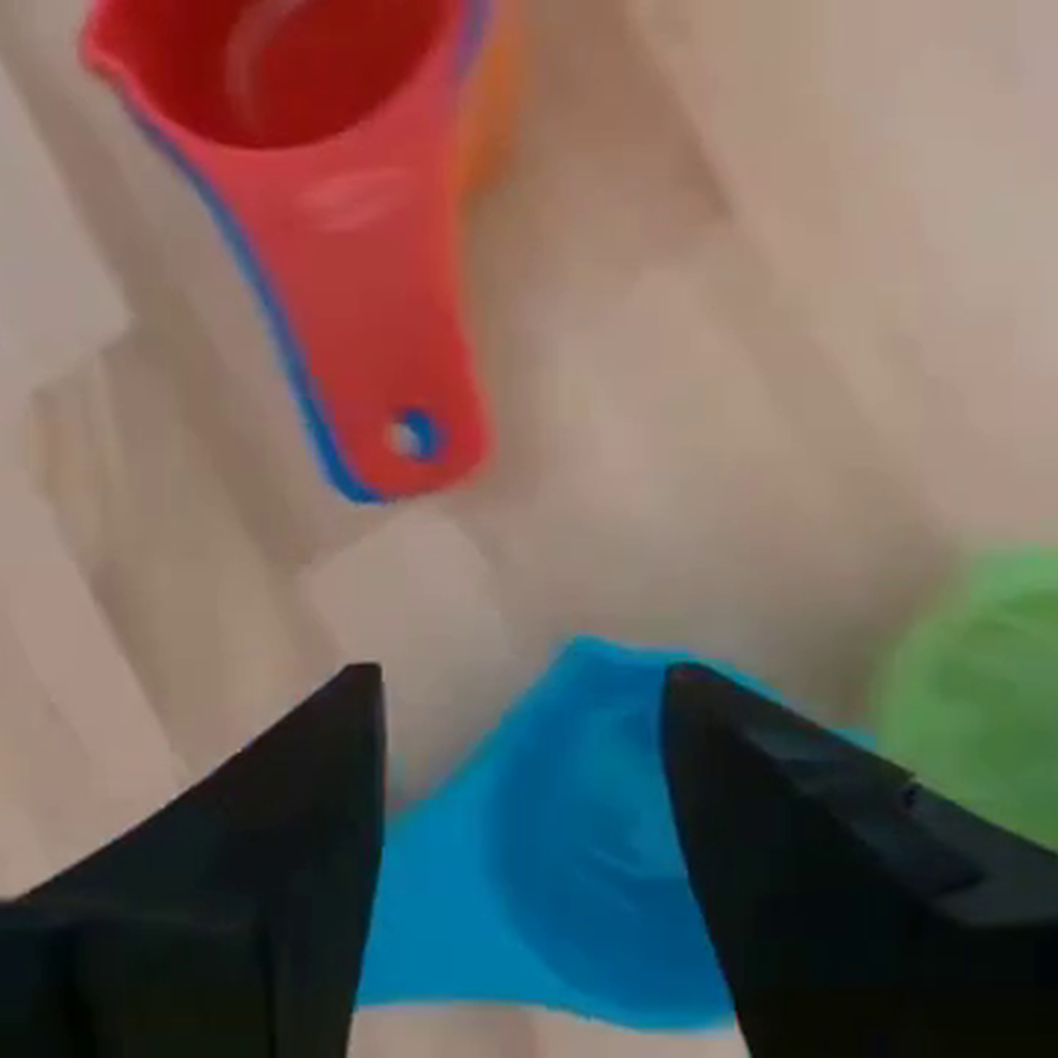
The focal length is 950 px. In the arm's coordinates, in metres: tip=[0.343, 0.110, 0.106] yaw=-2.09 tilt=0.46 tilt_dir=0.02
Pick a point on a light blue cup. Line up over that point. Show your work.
Light blue cup: pixel (533, 897)
Going straight down, the gripper lands at: (597, 648)
Error right in the picture ≈ -0.011 m
Error up in the picture ≈ -0.045 m
Picture right, in the arm's axes = (cos(yaw), sin(yaw)) = (cos(-2.09), sin(-2.09)) = (-0.496, -0.868)
Picture up, in the arm's axes = (-sin(yaw), cos(yaw)) = (0.868, -0.496)
Move = error right · picture right + error up · picture up = -0.011 · (-0.496, -0.868) + (-0.045) · (0.868, -0.496) = (-0.034, 0.032) m
Target = tip + move = (0.343, 0.110) + (-0.034, 0.032) = (0.309, 0.142) m
Length of the move = √((-0.034)² + 0.032²) = 0.047 m
Already lined up (within 0.02 m)? 0.047 ≥ 0.02, so no
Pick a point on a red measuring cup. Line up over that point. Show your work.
Red measuring cup: pixel (292, 177)
Going straight down, the gripper lands at: (597, 648)
Error right in the picture ≈ -0.049 m
Error up in the picture ≈ 0.084 m
Picture right, in the arm's axes = (cos(yaw), sin(yaw)) = (cos(-2.09), sin(-2.09)) = (-0.496, -0.868)
Picture up, in the arm's axes = (-sin(yaw), cos(yaw)) = (0.868, -0.496)
Move = error right · picture right + error up · picture up = -0.049 · (-0.496, -0.868) + 0.084 · (0.868, -0.496) = (0.097, 0.001) m
Target = tip + move = (0.343, 0.110) + (0.097, 0.001) = (0.440, 0.111) m
Length of the move = √(0.097² + 0.001²) = 0.097 m
Already lined up (within 0.02 m)? 0.097 ≥ 0.02, so no
